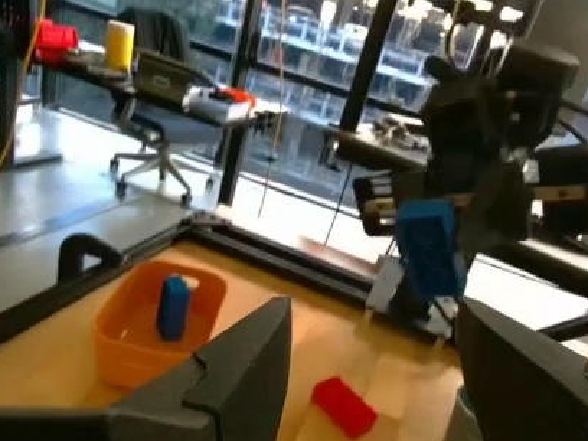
- An instruction says 'move ___ from the blue block near column 176, row 291 to reach the red block near column 343, row 405' in the camera's view. Which word would make it wrong, left or right? Format: JSON
- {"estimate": "left"}
- Compared with the spot now at the image centre, does the blue block near column 176, row 291 slip out of the picture later or earlier when the camera turns right? Format: JSON
- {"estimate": "earlier"}
- In a per-half count of items, which half's total, left or right, does the orange tray near column 134, row 356 not add to? Format: JSON
- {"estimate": "right"}
